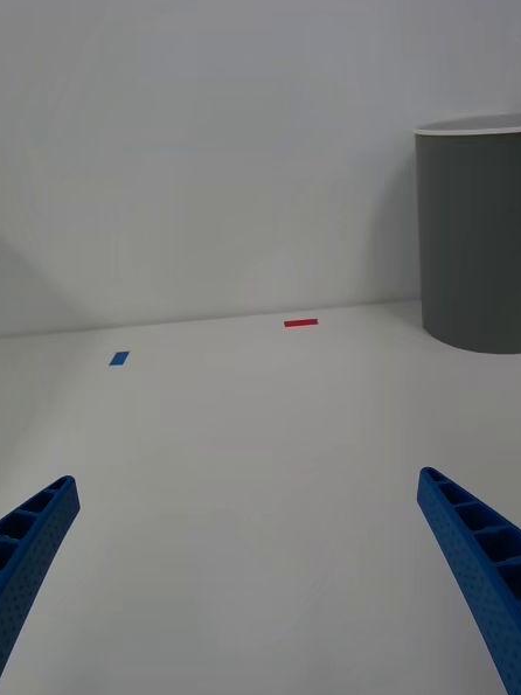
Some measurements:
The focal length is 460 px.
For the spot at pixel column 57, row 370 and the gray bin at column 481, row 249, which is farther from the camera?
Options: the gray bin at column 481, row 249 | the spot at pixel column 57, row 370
the spot at pixel column 57, row 370
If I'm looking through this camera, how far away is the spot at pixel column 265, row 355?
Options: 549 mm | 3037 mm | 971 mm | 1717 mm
549 mm
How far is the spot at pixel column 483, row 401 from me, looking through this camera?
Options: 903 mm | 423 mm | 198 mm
423 mm
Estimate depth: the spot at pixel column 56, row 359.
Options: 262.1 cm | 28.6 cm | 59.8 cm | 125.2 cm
59.8 cm
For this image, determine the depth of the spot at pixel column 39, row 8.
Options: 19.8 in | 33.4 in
19.8 in
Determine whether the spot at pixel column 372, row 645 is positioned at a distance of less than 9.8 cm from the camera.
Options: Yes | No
No
